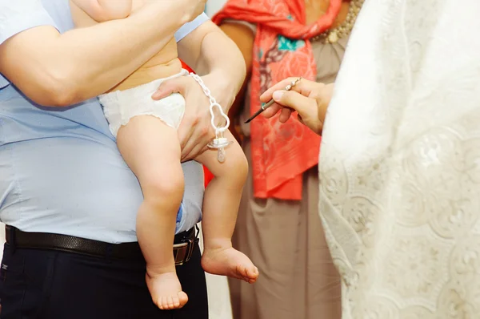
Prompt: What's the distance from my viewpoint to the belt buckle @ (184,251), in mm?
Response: 1636mm

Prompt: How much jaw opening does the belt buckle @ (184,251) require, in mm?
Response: 39mm

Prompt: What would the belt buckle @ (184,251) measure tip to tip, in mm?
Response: 66mm

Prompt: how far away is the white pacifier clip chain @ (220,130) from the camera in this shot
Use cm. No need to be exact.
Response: 161cm

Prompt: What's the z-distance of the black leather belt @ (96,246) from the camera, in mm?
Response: 1491mm

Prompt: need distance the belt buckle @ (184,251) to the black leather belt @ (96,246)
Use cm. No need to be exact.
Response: 20cm

